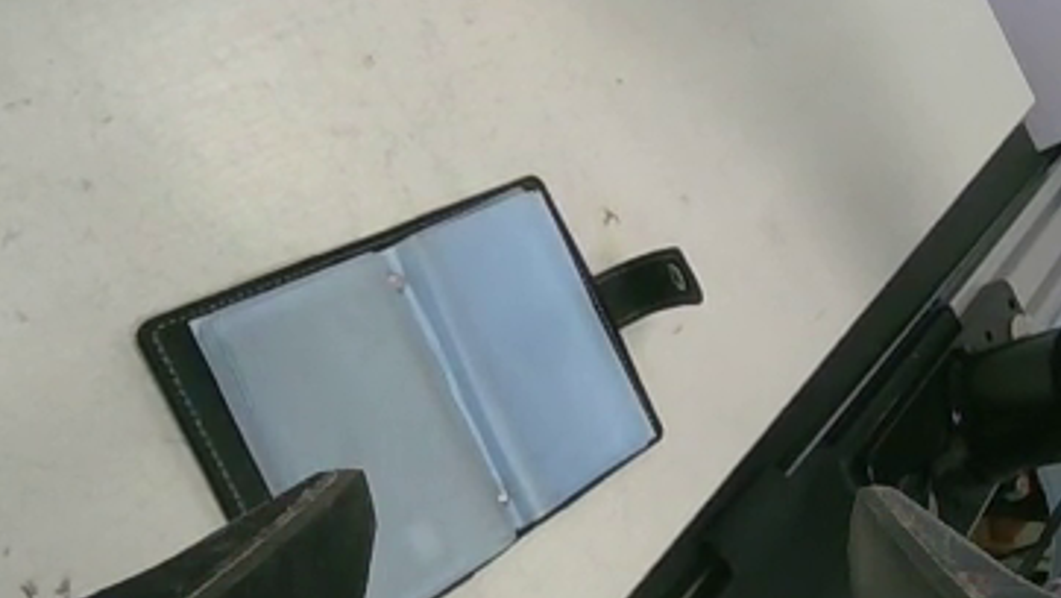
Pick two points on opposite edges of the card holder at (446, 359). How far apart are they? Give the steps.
True span ≈ 10.1 cm
Edge pixels: (379, 237), (529, 529)
Span in the image = √((529 - 379)² + (529 - 237)²) = 328 px
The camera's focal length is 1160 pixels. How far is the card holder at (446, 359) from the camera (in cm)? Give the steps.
Distance = focal length × true span / span in the image = 1160 × 10.1 / 328 = 35.7 cm
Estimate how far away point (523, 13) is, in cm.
42.3
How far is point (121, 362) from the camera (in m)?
0.288
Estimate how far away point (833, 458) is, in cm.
49.4
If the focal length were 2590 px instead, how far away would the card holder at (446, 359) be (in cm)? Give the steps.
Distance = focal length × true span / span in the image = 2590 × 10.1 / 328 = 79.8 cm
